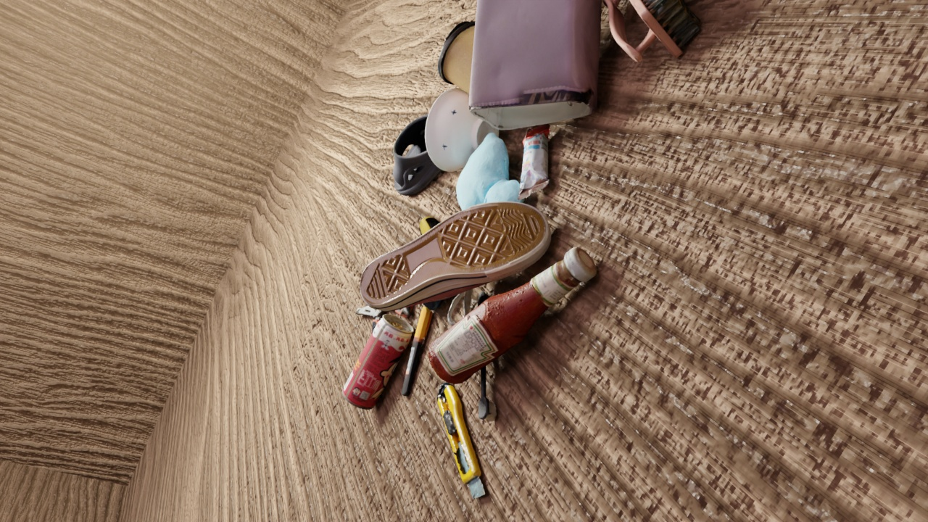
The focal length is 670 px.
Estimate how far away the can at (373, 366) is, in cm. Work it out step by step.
Edges: (400, 316), (355, 406)
Actual size parallel to the image plane ≈ 14.5 cm
Apparent size = √((400 - 355)² + (406 - 316)²) = 101 px
Depth = focal length × actual size / apparent size = 670 × 14.5 / 101 = 96.2 cm
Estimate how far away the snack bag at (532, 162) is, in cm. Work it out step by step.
Edges: (536, 127), (534, 192)
Actual size parallel to the image plane ≈ 7.9 cm
Apparent size = √((536 - 534)² + (192 - 127)²) = 65 px
Depth = focal length × actual size / apparent size = 670 × 7.9 / 65 = 81.4 cm
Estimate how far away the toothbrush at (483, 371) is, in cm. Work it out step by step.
Edges: (482, 292), (483, 419)
Actual size parallel to the image plane ≈ 14.4 cm
Apparent size = √((483 - 482)² + (419 - 292)²) = 127 px
Depth = focal length × actual size / apparent size = 670 × 14.4 / 127 = 76.0 cm
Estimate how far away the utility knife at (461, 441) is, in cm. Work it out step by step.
Edges: (443, 384), (477, 498)
Actual size parallel to the image plane ≈ 13.1 cm
Apparent size = √((477 - 443)² + (498 - 384)²) = 119 px
Depth = focal length × actual size / apparent size = 670 × 13.1 / 119 = 73.8 cm
